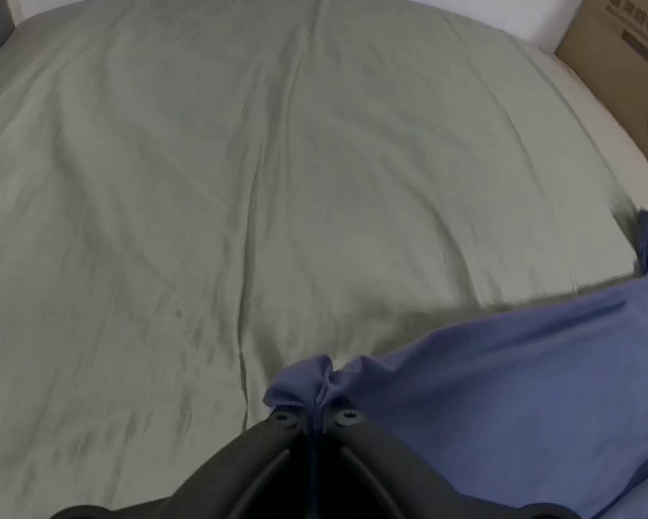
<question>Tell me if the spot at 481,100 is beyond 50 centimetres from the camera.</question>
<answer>No</answer>
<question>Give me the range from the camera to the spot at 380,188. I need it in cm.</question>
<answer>24.3</answer>
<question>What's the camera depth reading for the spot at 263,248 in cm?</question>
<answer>20.0</answer>
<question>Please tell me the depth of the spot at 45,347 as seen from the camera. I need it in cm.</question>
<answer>14.1</answer>
